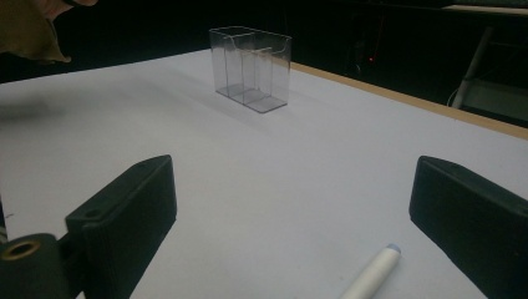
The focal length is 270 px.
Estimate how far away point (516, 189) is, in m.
0.268
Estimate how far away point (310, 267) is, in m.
0.193
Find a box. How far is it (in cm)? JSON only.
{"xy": [249, 51], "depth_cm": 38.4}
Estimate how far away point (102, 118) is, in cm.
38.3
